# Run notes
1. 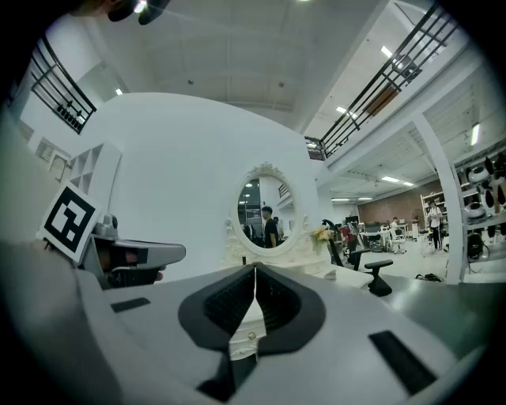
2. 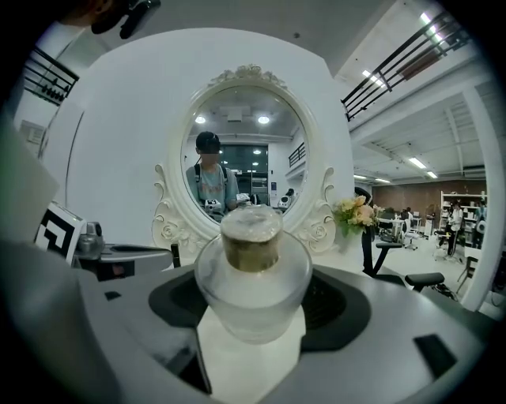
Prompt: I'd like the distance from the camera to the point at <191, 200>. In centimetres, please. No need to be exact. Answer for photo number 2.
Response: About 36cm from the camera.

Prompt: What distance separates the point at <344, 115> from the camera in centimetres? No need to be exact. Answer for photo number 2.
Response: The camera is 42cm from the point at <344, 115>.

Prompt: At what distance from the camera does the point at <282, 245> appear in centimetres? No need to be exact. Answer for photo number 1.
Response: Somewhere near 83cm.

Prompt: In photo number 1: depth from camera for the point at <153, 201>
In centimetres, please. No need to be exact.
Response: 68cm, roughly.

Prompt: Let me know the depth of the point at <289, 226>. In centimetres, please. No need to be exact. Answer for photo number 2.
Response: 36cm from the camera.

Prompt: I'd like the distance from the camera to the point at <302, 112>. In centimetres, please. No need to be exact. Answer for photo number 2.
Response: Its depth is about 36cm.

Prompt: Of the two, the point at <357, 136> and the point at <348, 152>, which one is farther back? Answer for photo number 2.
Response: The point at <357, 136>, by depth.

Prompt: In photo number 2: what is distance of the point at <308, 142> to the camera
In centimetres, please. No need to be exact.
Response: Roughly 39cm from the viewpoint.

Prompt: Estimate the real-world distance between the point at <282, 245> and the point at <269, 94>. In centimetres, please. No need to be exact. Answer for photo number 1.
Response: Approximately 484cm.

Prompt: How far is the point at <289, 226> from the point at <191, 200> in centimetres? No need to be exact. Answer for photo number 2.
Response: I'd say 32cm.

